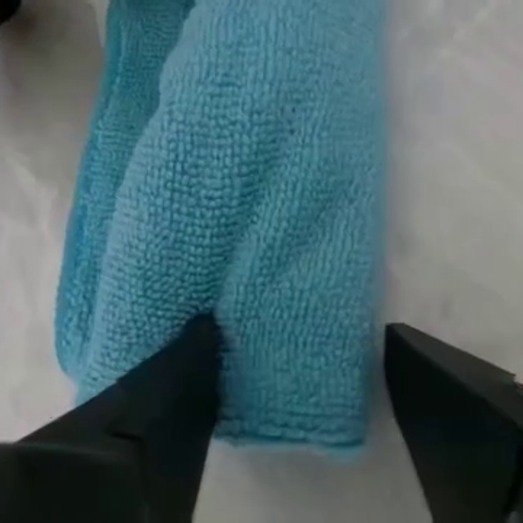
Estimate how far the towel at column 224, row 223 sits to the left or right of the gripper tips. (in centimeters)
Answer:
My estimate is 1.9 centimeters to the left.
